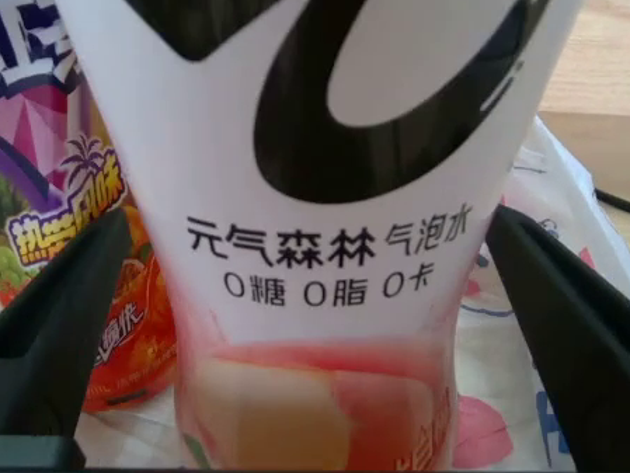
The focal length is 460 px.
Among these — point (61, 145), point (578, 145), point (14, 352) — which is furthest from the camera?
point (578, 145)

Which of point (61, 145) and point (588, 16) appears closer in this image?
point (61, 145)

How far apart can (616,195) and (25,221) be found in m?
0.270

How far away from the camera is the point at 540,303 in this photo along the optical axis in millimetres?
103

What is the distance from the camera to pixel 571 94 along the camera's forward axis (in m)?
0.365

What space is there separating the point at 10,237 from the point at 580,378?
131 mm

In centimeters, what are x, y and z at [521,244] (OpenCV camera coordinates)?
(4.8, 0.2, 11.1)

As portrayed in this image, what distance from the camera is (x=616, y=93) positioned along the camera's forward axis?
0.358m

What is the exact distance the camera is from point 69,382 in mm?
80

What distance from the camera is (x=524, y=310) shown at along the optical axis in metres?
0.109

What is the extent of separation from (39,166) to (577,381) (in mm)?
122

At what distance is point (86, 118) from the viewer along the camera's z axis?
10.3 centimetres

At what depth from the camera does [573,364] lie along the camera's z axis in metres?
0.092

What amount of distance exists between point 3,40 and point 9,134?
2.0 centimetres

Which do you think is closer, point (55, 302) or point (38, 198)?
point (55, 302)

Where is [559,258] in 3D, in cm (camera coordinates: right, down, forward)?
(5.4, 0.5, 10.6)

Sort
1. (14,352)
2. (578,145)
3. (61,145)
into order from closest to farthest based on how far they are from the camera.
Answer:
(14,352), (61,145), (578,145)

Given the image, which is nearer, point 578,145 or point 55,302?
point 55,302

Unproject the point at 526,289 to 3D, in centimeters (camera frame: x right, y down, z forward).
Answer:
(4.8, 1.2, 10.9)

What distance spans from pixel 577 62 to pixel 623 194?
5.87 inches

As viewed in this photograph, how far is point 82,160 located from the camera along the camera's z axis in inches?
4.21

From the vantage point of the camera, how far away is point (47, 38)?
3.51 inches

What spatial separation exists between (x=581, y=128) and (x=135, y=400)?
32.0 cm
